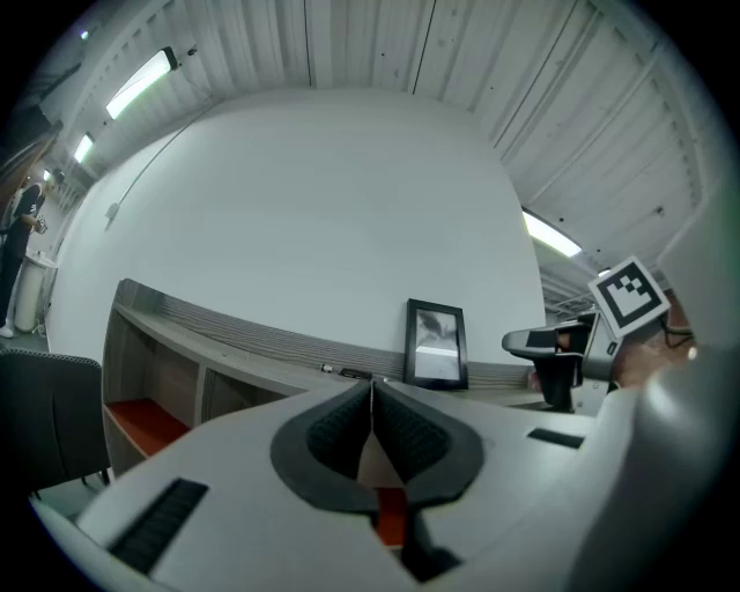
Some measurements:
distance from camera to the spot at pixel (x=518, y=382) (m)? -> 0.280
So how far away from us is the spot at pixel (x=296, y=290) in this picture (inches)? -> 12.1
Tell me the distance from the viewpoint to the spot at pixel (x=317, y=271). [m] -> 0.323
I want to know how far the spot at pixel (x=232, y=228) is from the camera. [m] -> 0.338
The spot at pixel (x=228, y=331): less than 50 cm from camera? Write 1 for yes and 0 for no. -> 1
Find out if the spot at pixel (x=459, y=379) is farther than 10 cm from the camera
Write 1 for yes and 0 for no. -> 1
